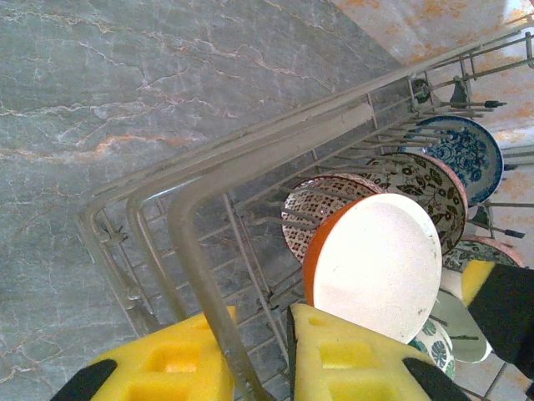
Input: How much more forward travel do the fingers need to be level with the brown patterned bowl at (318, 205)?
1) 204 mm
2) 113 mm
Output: 1
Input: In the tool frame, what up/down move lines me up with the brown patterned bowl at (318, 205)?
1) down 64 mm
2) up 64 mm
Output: 1
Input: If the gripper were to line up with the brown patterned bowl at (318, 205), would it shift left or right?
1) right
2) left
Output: 1
